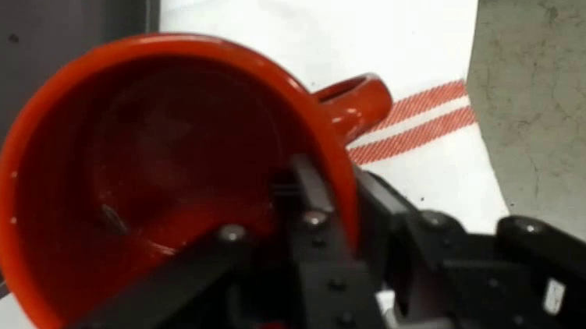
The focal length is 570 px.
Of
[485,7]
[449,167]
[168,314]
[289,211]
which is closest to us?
[168,314]

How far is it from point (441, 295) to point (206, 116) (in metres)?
0.118

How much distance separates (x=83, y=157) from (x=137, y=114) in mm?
24

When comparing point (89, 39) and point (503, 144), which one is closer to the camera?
point (89, 39)

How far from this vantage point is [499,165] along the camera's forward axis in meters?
1.117

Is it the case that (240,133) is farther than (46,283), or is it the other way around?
(240,133)

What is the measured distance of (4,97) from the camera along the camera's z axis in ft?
0.909

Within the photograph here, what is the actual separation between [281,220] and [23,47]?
0.659 feet

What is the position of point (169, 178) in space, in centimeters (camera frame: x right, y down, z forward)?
(-4.5, 0.5, 20.6)

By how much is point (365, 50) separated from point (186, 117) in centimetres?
11.9

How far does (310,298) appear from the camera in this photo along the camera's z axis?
0.098 meters

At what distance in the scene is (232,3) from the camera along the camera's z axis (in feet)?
0.920

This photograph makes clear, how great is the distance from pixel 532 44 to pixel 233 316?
1079 millimetres

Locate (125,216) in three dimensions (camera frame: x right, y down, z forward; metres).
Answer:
(-0.061, 0.019, 0.203)

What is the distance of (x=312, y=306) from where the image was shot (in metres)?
0.096

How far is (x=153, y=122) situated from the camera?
0.200 meters

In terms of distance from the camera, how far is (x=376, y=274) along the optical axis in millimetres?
137

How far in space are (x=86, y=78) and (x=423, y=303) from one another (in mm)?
98

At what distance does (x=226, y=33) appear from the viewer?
28.1 cm

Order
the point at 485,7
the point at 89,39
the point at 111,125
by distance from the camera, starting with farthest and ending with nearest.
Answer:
the point at 485,7, the point at 89,39, the point at 111,125

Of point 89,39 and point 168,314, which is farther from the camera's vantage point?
point 89,39

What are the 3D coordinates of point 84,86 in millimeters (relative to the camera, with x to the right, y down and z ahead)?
(-58, -21, 152)

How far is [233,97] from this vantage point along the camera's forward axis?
19.8 cm
